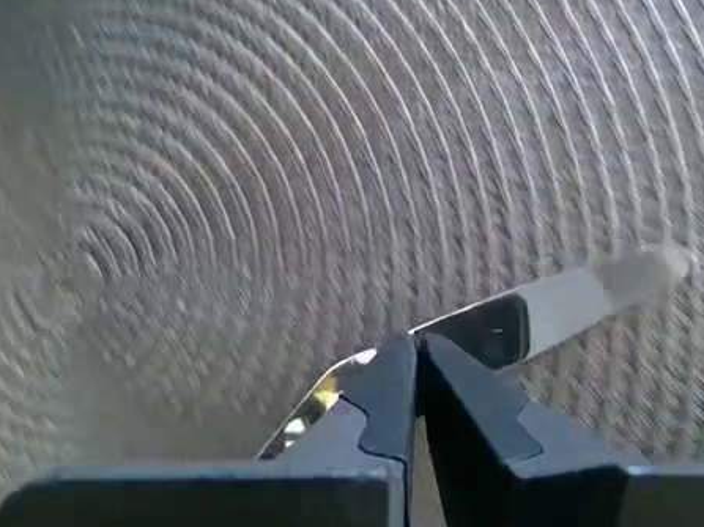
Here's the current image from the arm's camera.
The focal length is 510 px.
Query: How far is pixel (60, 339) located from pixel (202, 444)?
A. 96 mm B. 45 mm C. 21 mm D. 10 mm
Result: B. 45 mm
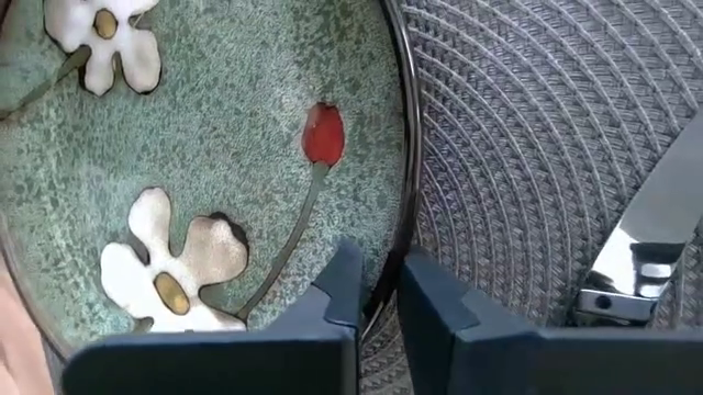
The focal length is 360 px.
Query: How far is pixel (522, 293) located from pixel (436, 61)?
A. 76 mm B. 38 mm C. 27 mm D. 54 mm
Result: A. 76 mm
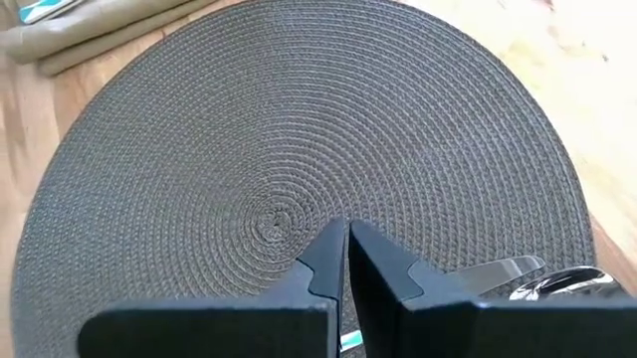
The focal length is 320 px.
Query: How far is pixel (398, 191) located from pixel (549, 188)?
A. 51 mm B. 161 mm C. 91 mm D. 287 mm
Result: C. 91 mm
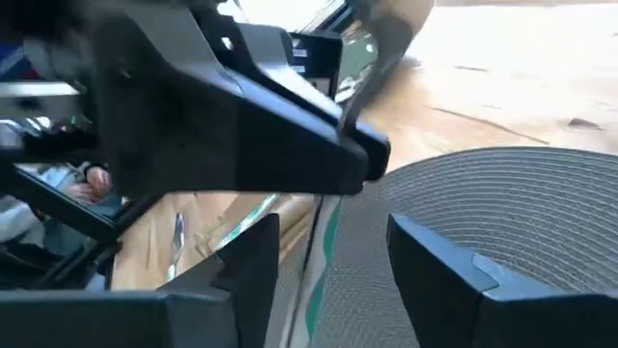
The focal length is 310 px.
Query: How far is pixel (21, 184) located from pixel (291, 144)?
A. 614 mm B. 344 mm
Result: A. 614 mm
